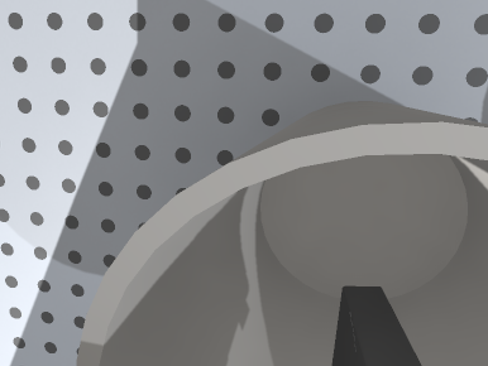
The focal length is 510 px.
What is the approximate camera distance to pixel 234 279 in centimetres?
11.3

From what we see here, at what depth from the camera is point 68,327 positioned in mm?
161

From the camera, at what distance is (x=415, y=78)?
0.121 meters

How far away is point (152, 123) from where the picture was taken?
0.134 metres

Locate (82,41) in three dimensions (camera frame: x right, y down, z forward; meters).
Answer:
(-0.042, -0.037, 0.129)

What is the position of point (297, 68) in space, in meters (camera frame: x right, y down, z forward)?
(0.013, -0.028, 0.124)

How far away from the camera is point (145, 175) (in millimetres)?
139

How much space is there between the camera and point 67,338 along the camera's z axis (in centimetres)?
16.3

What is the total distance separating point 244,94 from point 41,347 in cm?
10.9

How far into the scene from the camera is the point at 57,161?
0.142 m

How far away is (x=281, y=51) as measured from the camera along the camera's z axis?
0.123 metres

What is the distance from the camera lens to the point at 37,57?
133 mm

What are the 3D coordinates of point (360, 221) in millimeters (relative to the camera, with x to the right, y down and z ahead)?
(29, 9, 130)
